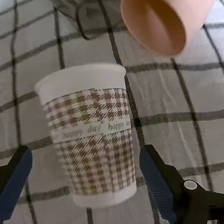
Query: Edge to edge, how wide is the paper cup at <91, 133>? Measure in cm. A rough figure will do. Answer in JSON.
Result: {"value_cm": 5}
